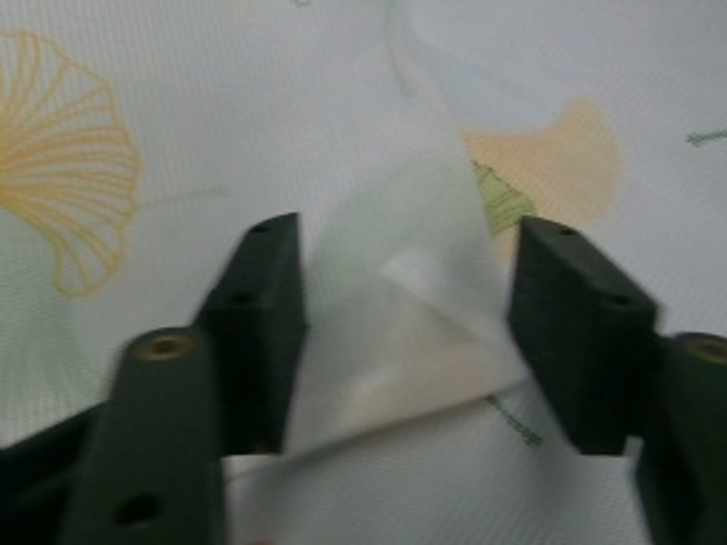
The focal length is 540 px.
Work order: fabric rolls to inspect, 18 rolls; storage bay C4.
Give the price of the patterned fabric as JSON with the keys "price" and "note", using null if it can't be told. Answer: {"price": null, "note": "The photo doesn't show the fabric's price."}
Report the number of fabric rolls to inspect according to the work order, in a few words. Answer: 18 rolls
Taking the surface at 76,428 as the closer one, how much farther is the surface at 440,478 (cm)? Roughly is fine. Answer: Approximately 3 cm.
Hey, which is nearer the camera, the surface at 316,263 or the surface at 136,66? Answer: The surface at 316,263.
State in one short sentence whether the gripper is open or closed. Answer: The gripper is open.
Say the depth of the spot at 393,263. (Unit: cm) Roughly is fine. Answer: Approximately 11 cm.
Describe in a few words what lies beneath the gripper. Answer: Pale fabric with a leaf print
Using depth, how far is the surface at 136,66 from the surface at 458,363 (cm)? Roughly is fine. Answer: Approximately 10 cm.
